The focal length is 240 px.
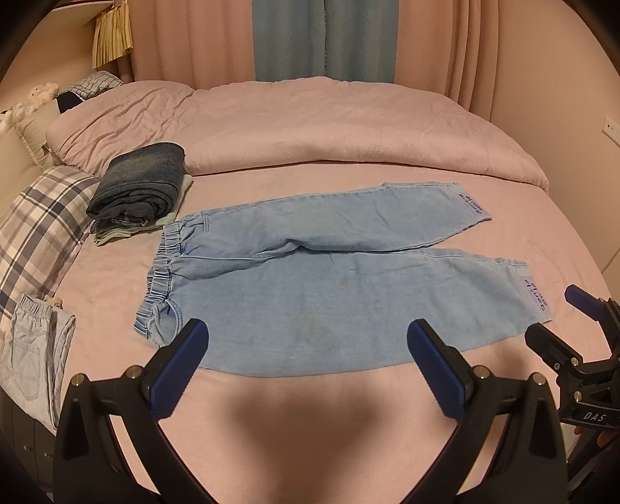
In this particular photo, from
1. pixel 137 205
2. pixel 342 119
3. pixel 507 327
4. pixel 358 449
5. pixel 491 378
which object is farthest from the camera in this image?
pixel 342 119

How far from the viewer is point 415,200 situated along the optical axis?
443 millimetres

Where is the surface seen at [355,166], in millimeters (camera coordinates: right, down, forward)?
(108, -210, 533)

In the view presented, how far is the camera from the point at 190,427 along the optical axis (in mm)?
191

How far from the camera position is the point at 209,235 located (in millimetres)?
374

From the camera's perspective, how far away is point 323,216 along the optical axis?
1.342 feet

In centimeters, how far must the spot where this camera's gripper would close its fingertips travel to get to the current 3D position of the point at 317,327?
15.8

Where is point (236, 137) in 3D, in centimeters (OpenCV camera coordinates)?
(-17.5, -28.0, 50.4)

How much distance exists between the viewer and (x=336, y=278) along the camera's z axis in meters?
0.325

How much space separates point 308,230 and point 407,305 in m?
0.185

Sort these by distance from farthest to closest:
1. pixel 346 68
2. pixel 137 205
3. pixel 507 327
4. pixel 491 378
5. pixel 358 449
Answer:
pixel 346 68 → pixel 137 205 → pixel 507 327 → pixel 358 449 → pixel 491 378

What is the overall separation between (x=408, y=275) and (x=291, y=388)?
22.0 cm

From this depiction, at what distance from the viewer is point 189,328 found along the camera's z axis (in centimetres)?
9.7

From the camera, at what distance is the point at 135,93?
1.944ft

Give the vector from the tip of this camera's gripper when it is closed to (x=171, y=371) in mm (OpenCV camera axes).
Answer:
(-53, 10, -58)

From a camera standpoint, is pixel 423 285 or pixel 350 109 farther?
pixel 350 109

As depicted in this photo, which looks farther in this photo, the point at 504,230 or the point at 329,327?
the point at 504,230

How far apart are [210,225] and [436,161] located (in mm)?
557

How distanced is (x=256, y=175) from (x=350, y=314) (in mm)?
384

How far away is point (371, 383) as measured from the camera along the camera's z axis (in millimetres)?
232

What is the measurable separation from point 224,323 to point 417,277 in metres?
0.272

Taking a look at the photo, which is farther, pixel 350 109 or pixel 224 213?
pixel 350 109

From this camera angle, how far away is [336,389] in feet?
0.755

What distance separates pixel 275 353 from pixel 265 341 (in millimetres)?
19

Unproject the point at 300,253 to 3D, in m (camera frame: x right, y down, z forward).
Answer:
(-0.013, -0.002, 0.353)

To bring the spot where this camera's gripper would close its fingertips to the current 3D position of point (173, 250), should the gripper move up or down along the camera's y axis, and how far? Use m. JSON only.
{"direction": "up", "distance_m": 0.042}

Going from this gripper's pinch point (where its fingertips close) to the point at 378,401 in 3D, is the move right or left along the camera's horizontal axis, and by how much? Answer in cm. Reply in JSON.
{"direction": "right", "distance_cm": 7.5}
